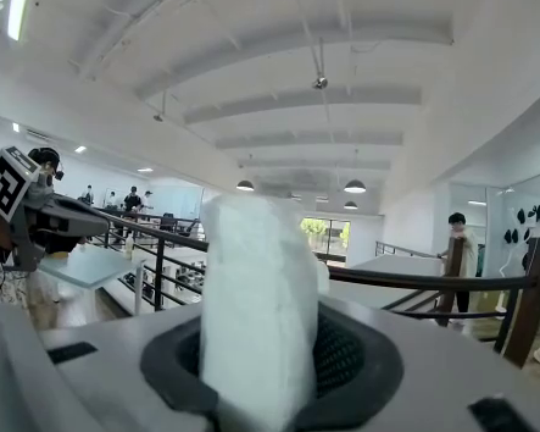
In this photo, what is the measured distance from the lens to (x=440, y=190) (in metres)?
2.64

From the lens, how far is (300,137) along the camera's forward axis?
15.605 ft

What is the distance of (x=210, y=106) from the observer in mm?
4012

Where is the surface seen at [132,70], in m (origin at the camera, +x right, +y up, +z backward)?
(-2.627, 2.655, -2.400)

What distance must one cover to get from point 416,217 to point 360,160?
265.7 cm

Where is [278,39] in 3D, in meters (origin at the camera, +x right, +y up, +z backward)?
(0.095, 2.354, -1.860)

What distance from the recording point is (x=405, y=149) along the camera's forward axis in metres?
3.65

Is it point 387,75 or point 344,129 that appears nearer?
point 387,75

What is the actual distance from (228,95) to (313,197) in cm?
477.3

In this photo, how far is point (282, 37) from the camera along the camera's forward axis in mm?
1832

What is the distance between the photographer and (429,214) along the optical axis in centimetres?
284.0

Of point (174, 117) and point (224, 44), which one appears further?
point (174, 117)

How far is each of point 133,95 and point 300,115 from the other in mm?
3935

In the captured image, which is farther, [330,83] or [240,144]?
[240,144]

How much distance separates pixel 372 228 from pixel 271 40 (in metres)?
6.62

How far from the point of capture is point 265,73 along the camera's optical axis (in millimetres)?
2677

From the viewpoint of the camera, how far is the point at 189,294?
5384 mm

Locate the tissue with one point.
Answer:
[259, 297]
